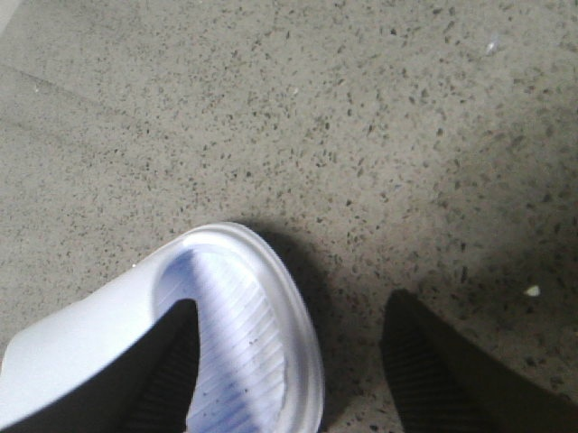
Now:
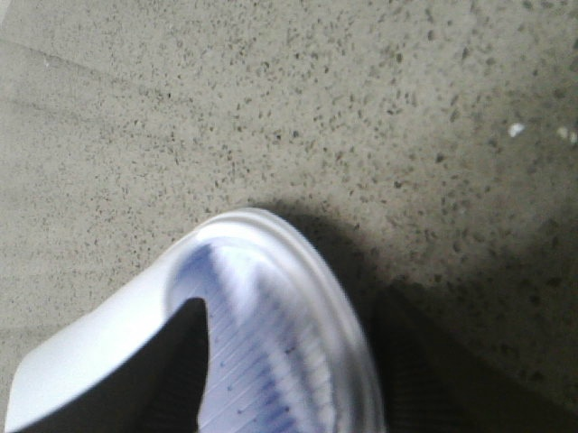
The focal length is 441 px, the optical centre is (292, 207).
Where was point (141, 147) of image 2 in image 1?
[118, 173]
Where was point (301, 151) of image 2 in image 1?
[251, 188]
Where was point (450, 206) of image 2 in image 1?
[353, 238]
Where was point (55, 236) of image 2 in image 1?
[28, 247]
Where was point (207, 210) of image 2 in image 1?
[171, 231]
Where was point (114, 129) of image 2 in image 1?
[95, 155]
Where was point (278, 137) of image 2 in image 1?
[235, 175]
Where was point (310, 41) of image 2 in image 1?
[265, 104]
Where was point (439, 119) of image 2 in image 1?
[350, 174]
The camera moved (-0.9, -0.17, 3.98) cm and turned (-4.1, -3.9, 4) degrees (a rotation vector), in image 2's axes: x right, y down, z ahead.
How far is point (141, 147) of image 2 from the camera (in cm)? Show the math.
In image 1: (118, 173)
Lens distortion: small
Without the rotation = (118, 173) rotated by (4.1, 3.9, -4) degrees = (148, 153)
Shift in x = 148 - 141 = 7 px, too small to triangulate
Estimated depth ~ 23.1 cm
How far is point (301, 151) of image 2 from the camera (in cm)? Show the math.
In image 1: (251, 188)
Lens distortion: small
Without the rotation = (251, 188) rotated by (4.1, 3.9, -4) degrees = (279, 158)
Shift in x = 279 - 301 = -22 px
Pixels from centre = 279 - 292 = -13 px
Depth = (focal length * move right - pixels from centre * move ahead) / shift = (441 * (-0.9) - (-13) * 3.98) / (-22) = (-396.9 - (-51.74)) / (-22) = -345.16 / (-22) = 15.7 cm
